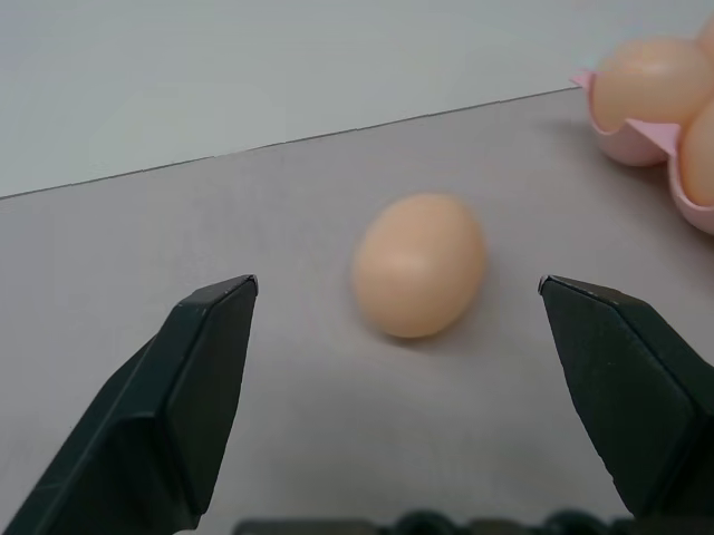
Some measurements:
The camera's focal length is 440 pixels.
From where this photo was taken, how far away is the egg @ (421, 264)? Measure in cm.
12.9 centimetres

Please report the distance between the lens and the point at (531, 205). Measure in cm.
17.9 centimetres

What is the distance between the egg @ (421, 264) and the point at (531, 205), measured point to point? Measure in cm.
7.7 centimetres

